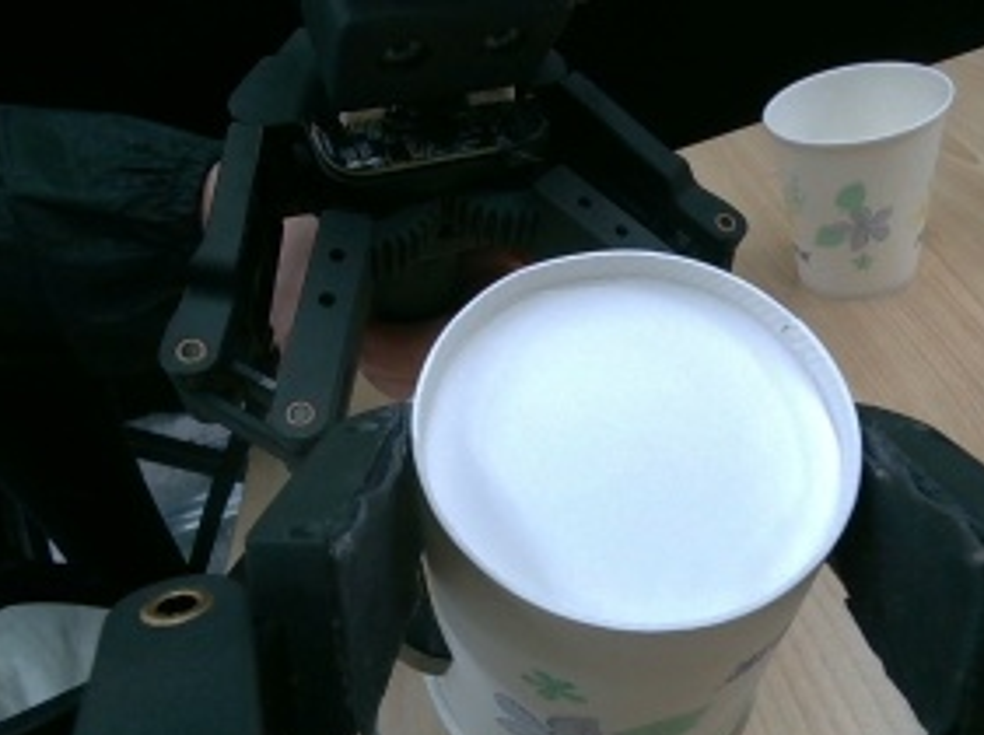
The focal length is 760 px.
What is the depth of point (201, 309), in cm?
13.5
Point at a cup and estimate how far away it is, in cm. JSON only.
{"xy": [639, 446], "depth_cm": 8.5}
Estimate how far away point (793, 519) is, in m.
0.08
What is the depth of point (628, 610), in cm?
7.6
